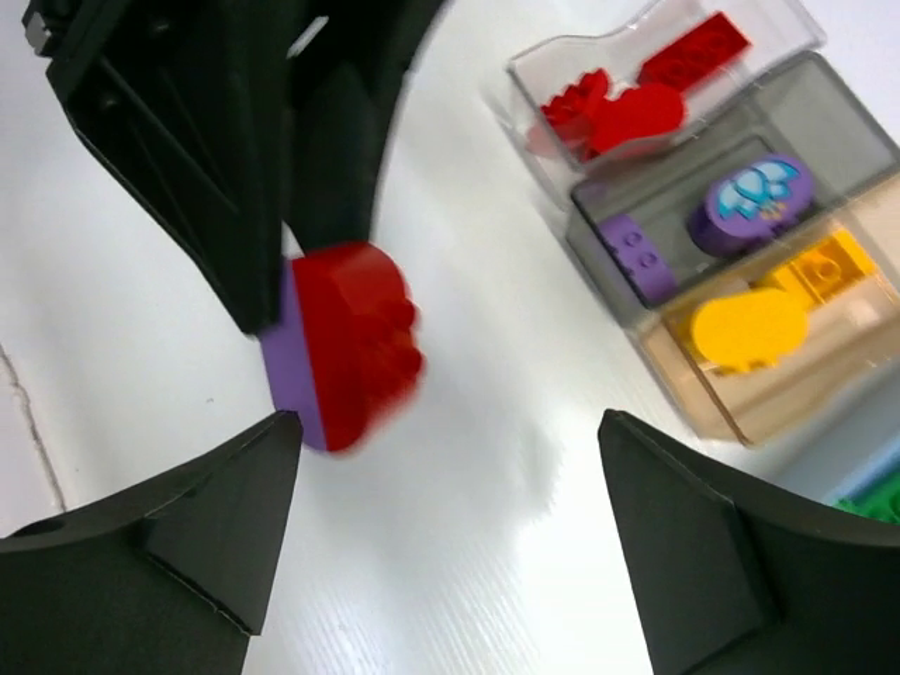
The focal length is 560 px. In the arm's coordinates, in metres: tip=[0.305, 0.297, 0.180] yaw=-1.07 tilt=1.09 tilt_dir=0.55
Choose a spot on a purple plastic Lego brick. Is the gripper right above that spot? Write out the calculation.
Purple plastic Lego brick: at (291, 386)
Spot straight below the gripper: (479, 453)
Gap right in the image ≈ -0.050 m
Gap up in the image ≈ 0.013 m
Image right, in the arm's axes = (cos(yaw), sin(yaw)) = (cos(-1.07), sin(-1.07)) = (0.480, -0.877)
Image up, in the arm's axes = (-sin(yaw), cos(yaw)) = (0.877, 0.480)
Move = gap right · image right + gap up · image up = -0.050 · (0.480, -0.877) + 0.013 · (0.877, 0.480) = (-0.013, 0.050) m
Target = tip + move = (0.305, 0.297) + (-0.013, 0.050) = (0.292, 0.347) m
Distance to move = √((-0.013)² + 0.050²) = 0.052 m
Lined up (within 0.02 m)? 0.052 ≥ 0.02, so no
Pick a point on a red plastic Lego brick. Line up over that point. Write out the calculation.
Red plastic Lego brick: at (713, 42)
Spot straight below the gripper: (479, 453)
Gap right in the image ≈ 0.154 m
Gap up in the image ≈ 0.255 m
Image right, in the arm's axes = (cos(yaw), sin(yaw)) = (cos(-1.07), sin(-1.07)) = (0.480, -0.877)
Image up, in the arm's axes = (-sin(yaw), cos(yaw)) = (0.877, 0.480)
Move = gap right · image right + gap up · image up = 0.154 · (0.480, -0.877) + 0.255 · (0.877, 0.480) = (0.298, -0.013) m
Target = tip + move = (0.305, 0.297) + (0.298, -0.013) = (0.603, 0.284) m
Distance to move = √(0.298² + (-0.013)²) = 0.298 m
Already lined up (within 0.02 m)? 0.298 ≥ 0.02, so no
